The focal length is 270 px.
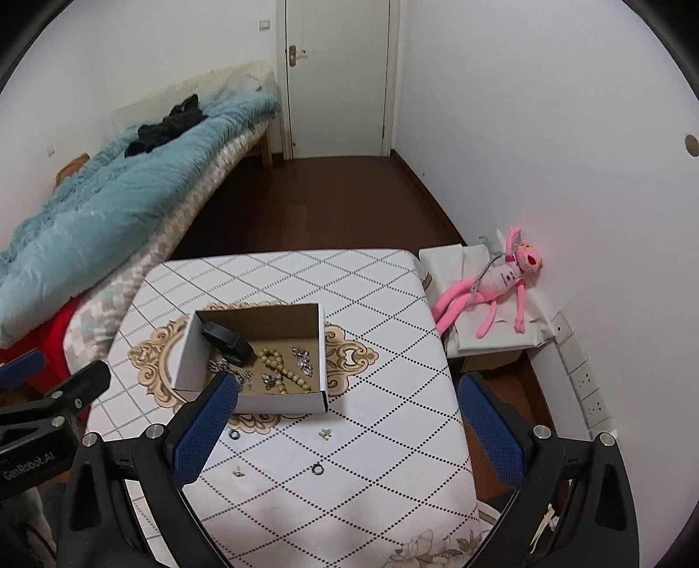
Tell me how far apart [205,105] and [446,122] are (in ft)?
5.264

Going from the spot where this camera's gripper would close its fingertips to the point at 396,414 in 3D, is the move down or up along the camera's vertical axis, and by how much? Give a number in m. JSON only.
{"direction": "down", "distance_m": 0.110}

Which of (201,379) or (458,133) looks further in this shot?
(458,133)

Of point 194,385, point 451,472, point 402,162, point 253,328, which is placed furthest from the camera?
point 402,162

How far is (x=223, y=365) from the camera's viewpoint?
34.4 cm

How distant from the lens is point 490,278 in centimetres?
75.0

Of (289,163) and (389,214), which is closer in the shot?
(389,214)

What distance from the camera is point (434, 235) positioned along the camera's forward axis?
4.466 ft

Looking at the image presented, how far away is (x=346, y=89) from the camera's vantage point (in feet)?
5.538

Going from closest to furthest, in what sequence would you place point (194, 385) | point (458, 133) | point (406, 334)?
point (194, 385) → point (406, 334) → point (458, 133)

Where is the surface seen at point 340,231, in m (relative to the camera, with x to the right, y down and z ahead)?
(-0.032, -0.336, 1.355)

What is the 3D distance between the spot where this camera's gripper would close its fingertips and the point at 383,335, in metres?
0.269

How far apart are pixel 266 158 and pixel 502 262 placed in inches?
78.20

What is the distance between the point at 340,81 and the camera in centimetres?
162.9

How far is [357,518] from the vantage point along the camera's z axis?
222 mm

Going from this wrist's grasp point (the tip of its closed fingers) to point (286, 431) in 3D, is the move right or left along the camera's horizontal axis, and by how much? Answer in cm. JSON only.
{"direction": "left", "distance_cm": 7.5}

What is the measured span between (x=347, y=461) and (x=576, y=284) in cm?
70.0

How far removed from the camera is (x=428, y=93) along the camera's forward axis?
47.82 inches

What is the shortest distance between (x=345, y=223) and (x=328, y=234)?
0.435ft

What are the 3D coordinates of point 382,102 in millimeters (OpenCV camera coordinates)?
(287, -1600, 1792)

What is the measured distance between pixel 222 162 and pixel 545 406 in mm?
1550

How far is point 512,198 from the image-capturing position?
0.760 meters

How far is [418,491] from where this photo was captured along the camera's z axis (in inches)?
9.53

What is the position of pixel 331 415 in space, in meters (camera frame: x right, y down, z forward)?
(-0.019, 0.147, 0.311)

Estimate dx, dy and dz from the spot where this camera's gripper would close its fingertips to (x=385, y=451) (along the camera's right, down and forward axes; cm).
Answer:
(4.4, 14.5, 15.0)

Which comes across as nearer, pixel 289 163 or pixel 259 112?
pixel 259 112

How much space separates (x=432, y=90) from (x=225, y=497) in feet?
5.938
